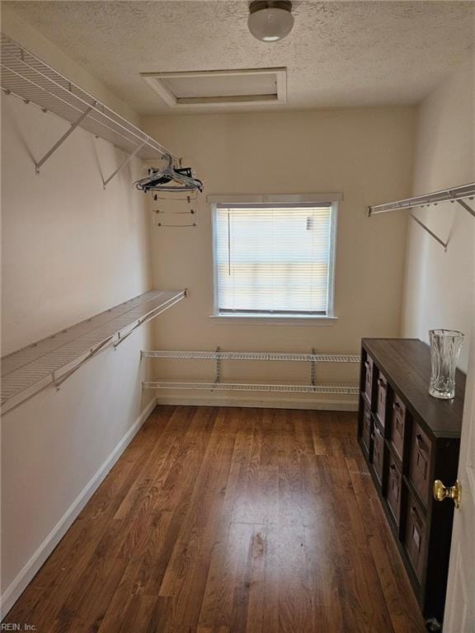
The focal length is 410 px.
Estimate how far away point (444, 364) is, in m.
1.940
